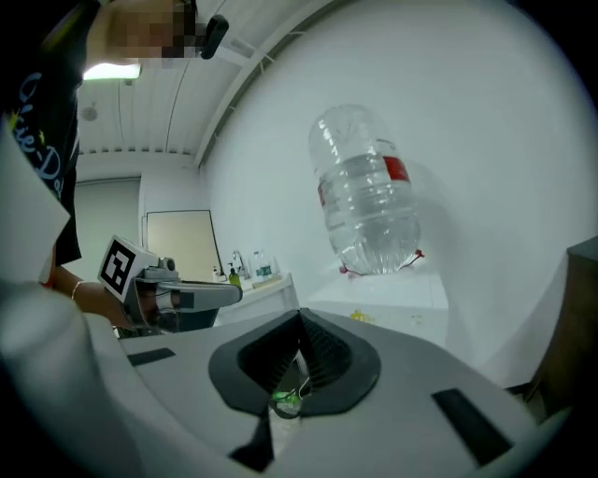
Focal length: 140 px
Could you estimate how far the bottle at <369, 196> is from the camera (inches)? Roughly 10.5 in.
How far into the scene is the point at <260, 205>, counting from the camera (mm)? Roughly 1012 mm.
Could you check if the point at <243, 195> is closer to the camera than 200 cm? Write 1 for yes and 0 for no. 1
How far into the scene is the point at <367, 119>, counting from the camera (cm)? The depth is 27.1 cm.
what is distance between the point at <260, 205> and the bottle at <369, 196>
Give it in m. Just about 0.877 m.
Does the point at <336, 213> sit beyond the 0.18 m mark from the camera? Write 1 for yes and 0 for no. 1
